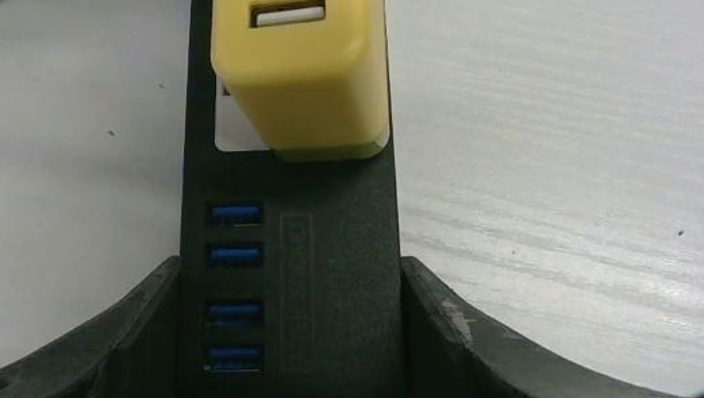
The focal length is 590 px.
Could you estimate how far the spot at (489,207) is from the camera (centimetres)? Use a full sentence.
The camera is separated from the spot at (489,207) by 16.0 centimetres.
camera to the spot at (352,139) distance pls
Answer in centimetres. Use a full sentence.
The estimated depth of the spot at (352,139) from the camera is 11.4 centimetres.
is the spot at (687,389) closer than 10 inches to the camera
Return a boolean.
True
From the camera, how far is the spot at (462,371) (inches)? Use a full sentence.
From the viewpoint of this photo, the spot at (462,371) is 3.5 inches away.
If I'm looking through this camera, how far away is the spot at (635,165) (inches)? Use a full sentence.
The distance from the camera to the spot at (635,165) is 6.4 inches.
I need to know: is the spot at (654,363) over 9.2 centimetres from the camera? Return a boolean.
True
